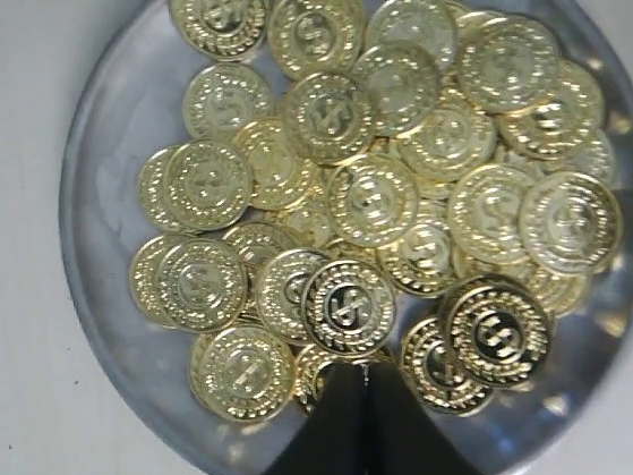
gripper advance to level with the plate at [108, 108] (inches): 4.2
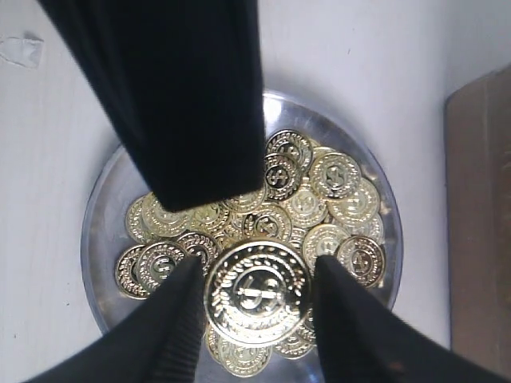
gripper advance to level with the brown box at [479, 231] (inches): 4.2
